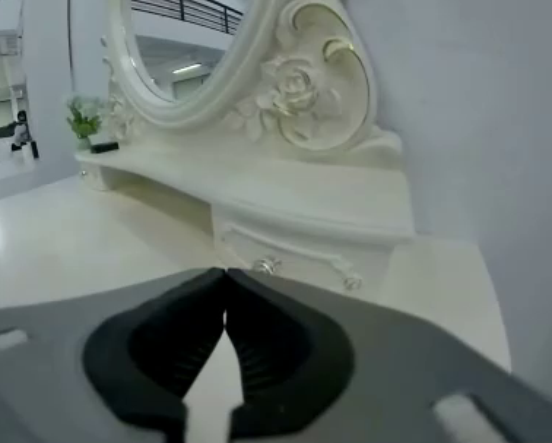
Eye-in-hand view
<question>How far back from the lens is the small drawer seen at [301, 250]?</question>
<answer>Around 21.4 centimeters.</answer>
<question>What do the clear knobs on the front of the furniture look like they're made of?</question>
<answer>Glass or crystal-like plastic</answer>
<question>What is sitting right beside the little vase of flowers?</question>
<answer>A small, flat black object is next to the vase.</answer>
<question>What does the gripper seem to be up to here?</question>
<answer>It seems to be facing the front of a white dressing table, perhaps to open a drawer, though it isn't holding anything clearly visible.</answer>
